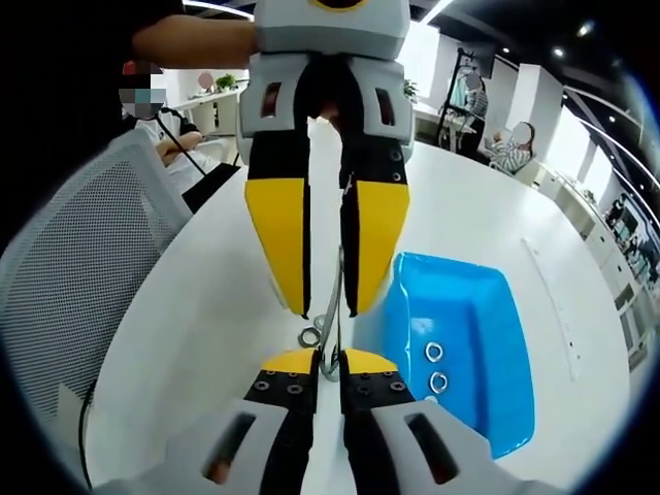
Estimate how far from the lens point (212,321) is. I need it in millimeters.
167 mm
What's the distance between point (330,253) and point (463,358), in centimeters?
17.7 cm
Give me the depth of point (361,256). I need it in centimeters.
7.3 cm
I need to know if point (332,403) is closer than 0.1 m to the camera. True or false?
false
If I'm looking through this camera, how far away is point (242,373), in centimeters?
14.1 cm
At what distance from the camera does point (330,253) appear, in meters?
0.239 m
